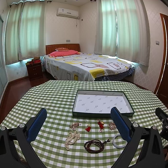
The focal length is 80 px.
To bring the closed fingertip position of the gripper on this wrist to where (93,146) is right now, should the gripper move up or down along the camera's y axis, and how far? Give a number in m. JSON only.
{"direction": "down", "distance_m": 0.197}

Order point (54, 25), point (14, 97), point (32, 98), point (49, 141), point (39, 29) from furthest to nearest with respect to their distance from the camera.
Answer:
point (54, 25) → point (39, 29) → point (14, 97) → point (32, 98) → point (49, 141)

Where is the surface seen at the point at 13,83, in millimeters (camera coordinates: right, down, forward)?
(-2190, -28, 1735)

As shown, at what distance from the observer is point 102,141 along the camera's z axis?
250 millimetres

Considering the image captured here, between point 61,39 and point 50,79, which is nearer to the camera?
point 50,79

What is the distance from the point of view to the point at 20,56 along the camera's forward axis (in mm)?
1636

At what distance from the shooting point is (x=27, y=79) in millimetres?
2035

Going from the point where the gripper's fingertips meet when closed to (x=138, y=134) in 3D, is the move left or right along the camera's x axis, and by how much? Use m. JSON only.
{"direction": "right", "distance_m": 0.061}

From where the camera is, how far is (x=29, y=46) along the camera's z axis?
1761 mm

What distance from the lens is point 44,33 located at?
186.3 cm

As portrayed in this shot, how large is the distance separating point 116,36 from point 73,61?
4.705 feet

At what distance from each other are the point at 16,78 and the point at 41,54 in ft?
3.734

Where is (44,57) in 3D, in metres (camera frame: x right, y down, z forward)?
(-1.162, -0.823, 2.084)

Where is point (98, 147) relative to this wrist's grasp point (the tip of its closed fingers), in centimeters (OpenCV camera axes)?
(6.9, 20.1, 9.5)

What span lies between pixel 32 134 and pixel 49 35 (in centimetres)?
286.9

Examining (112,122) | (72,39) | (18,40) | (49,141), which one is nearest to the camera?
(49,141)

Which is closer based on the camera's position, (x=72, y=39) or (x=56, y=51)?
(x=56, y=51)

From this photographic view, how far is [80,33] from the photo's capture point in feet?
8.886

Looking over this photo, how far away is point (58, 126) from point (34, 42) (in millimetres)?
2524

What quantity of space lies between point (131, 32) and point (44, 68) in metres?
2.727

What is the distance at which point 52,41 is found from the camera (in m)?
2.271

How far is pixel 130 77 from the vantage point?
5.881 feet

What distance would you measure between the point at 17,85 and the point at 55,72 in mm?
1332

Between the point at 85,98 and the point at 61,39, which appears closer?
the point at 85,98

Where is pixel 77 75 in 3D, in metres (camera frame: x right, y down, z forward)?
(-0.081, -0.102, 0.966)

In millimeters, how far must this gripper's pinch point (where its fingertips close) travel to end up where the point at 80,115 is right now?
264

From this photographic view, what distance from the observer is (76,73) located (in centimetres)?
97.4
